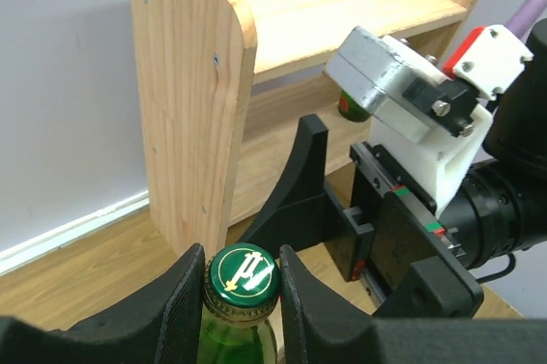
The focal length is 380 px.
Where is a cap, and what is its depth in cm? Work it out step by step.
Position in the image: (243, 275)
Endpoints: (240, 322), (245, 244)
Size in the image = √((245 - 240)² + (322 - 244)²) = 78 px
True size ≈ 2.7 cm
Distance = focal length × true size / size in the image = 380 × 2.7 / 78 = 13.2 cm
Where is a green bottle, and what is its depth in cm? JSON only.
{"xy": [237, 357], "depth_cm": 14.8}
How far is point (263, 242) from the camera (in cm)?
25.2
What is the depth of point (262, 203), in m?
0.513
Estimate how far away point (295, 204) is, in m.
0.237
